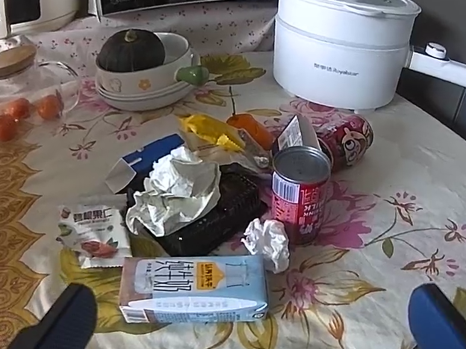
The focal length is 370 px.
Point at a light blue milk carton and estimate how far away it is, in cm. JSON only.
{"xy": [195, 290], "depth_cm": 27.7}
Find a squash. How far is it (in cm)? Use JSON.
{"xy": [130, 50], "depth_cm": 48.8}
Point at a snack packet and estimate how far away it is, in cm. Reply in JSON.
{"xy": [91, 230], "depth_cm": 34.4}
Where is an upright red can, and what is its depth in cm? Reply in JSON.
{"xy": [300, 192], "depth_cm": 30.7}
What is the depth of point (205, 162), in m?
0.333
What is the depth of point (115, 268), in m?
0.329
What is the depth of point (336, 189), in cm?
42.5
